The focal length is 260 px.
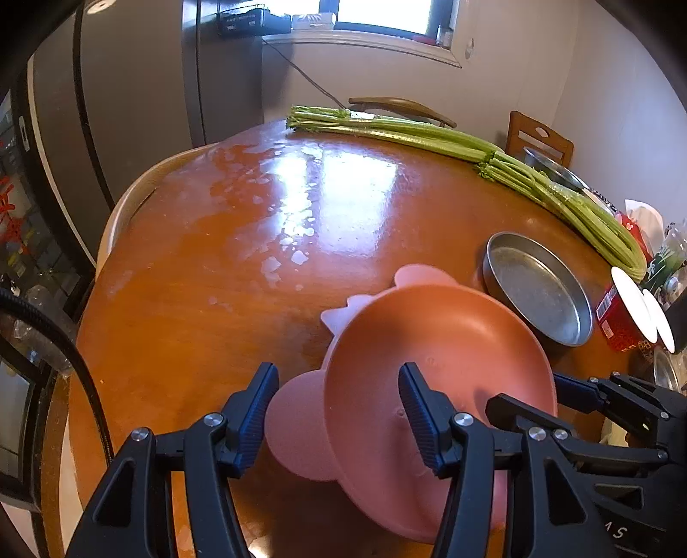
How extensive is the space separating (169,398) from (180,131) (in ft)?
2.421

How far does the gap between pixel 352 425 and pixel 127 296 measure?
0.195 meters

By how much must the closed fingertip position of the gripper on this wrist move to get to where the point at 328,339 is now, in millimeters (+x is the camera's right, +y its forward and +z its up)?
(-8, 31, 10)

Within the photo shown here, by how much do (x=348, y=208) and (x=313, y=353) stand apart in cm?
15.7

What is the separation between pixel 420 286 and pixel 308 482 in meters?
0.132

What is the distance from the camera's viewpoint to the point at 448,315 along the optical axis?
0.166m

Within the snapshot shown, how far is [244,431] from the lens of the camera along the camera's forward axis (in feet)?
0.244

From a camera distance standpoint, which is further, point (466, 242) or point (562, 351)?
point (466, 242)

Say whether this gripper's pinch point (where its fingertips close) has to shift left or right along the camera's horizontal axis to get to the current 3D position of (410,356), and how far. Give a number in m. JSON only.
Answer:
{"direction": "right", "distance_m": 0.042}

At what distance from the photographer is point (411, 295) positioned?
0.161 meters

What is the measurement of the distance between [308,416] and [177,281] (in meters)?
0.148

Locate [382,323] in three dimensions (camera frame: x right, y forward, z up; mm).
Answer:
(24, 153, -14)

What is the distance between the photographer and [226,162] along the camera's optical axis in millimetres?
306

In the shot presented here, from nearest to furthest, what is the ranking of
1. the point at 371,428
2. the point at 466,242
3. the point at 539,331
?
the point at 371,428
the point at 539,331
the point at 466,242

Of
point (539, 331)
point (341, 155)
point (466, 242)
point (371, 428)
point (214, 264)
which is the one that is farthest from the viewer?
point (341, 155)

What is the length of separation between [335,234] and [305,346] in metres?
0.110

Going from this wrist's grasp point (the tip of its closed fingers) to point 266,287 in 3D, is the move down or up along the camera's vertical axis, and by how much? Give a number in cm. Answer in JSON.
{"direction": "up", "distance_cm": 4.3}

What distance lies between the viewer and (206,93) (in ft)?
1.714

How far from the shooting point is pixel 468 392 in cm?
14.2

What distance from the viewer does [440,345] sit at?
15.9cm

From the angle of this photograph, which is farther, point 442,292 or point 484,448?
point 442,292

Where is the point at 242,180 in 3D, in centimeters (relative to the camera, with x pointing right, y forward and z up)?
(-11.6, 27.4, 14.0)

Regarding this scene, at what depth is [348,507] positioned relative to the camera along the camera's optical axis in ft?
0.337

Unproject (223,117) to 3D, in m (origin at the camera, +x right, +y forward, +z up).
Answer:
(-0.403, 0.682, 0.627)

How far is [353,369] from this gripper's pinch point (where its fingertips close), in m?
0.008

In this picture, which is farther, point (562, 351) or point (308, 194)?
point (308, 194)

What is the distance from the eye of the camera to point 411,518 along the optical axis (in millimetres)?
85
